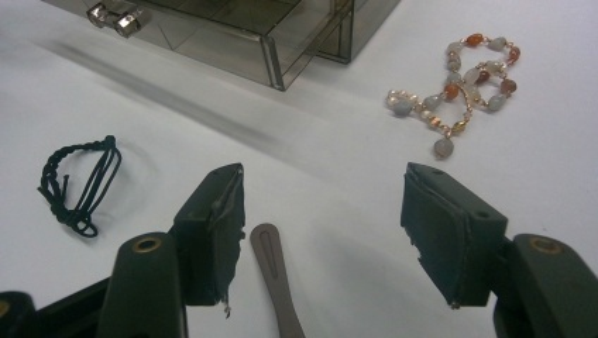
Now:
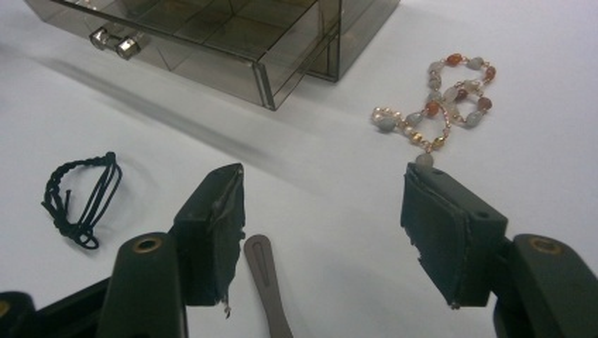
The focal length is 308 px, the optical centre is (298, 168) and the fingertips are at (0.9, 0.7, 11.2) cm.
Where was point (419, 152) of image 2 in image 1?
[437, 137]
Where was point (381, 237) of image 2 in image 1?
[396, 226]
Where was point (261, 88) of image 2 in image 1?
[270, 65]
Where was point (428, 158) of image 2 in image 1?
[447, 144]
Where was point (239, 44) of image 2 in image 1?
[245, 21]
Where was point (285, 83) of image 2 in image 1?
[292, 65]
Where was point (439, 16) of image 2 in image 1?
out of view
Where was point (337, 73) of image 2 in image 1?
[349, 55]
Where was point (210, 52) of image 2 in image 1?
[215, 29]
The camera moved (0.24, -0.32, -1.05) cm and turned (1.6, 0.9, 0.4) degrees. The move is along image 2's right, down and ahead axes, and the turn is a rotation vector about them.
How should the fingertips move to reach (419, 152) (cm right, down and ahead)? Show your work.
Match in image 1: (437, 137)
Lens distortion: small
Corrected for the turn = (437, 137) rotated by (-1.6, -0.9, -0.4) degrees = (431, 145)
Disparity in x = 431 - 419 = 12 px
Pixels from centre = 431 - 298 = 133 px
Depth = (focal length * move right - pixels from centre * move ahead) / disparity = (308 * 0.24 - 133 * (-1.05)) / 12 = (73.92 - (-139.65)) / 12 = 213.57 / 12 = 17.8 cm
Right of the camera = (x - centre x) * depth / focal length = (419 - 298) * 17.8 / 308 = 7.0 cm
Down from the camera = (y - centre y) * depth / focal length = (152 - 168) * 17.8 / 308 = -0.9 cm
Offset = (right, down, depth) - fingertips = (7.0, -0.9, 17.8) - (0.9, 0.7, 11.2) = (6.1, -1.6, 6.6) cm
Would closing now pinch that exact spot? no
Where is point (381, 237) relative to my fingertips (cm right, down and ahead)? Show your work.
Match in image 1: (396, 226)
Lens distortion: small
Corrected for the turn = (396, 226) rotated by (-1.6, -0.9, -0.4) degrees = (392, 234)
Disparity in x = 392 - 381 = 11 px
Pixels from centre = 392 - 298 = 94 px
Depth = (focal length * move right - pixels from centre * move ahead) / disparity = (308 * 0.24 - 94 * (-1.05)) / 11 = (73.92 - (-98.7)) / 11 = 172.62 / 11 = 15.7 cm
Right of the camera = (x - centre x) * depth / focal length = (381 - 298) * 15.7 / 308 = 4.2 cm
Down from the camera = (y - centre y) * depth / focal length = (237 - 168) * 15.7 / 308 = 3.5 cm
Offset = (right, down, depth) - fingertips = (4.2, 3.5, 15.7) - (0.9, 0.7, 11.2) = (3.3, 2.8, 4.5) cm
Would closing now pinch that exact spot? no
